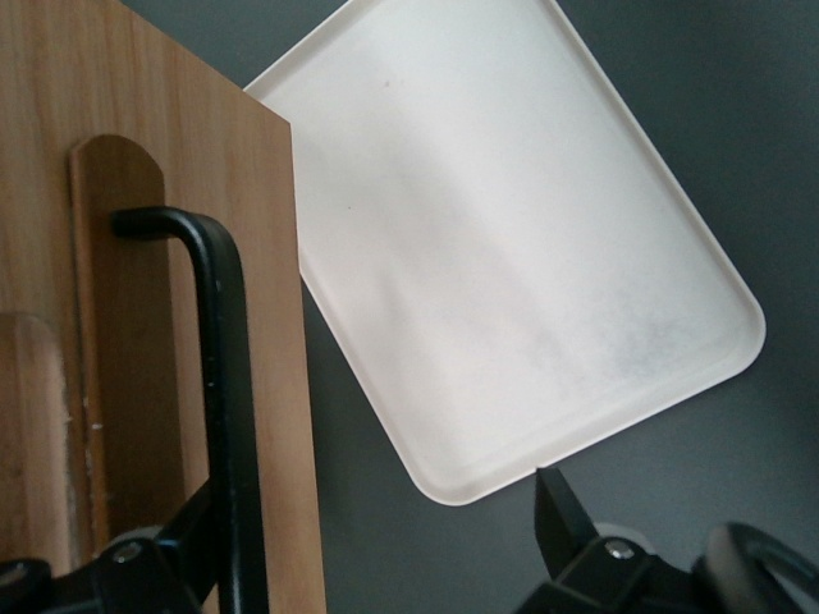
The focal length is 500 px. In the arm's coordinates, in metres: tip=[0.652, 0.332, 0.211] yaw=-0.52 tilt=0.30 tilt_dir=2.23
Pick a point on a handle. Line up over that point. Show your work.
Handle: at (220, 371)
Going straight down, the gripper lands at: (487, 371)
Gap right in the image ≈ -0.027 m
Gap up in the image ≈ 0.039 m
Image right, in the arm's axes = (cos(yaw), sin(yaw)) = (cos(-0.52), sin(-0.52)) = (0.868, -0.497)
Image up, in the arm's axes = (-sin(yaw), cos(yaw)) = (0.497, 0.868)
Move = gap right × image right + gap up × image up = -0.027 × (0.868, -0.497) + 0.039 × (0.497, 0.868) = (-0.004, 0.047) m
Target = tip + move = (0.652, 0.332) + (-0.004, 0.047) = (0.648, 0.379) m
Distance to move = √((-0.004)² + 0.047²) = 0.047 m
Lined up already (within 0.02 m)? 0.047 ≥ 0.02, so no
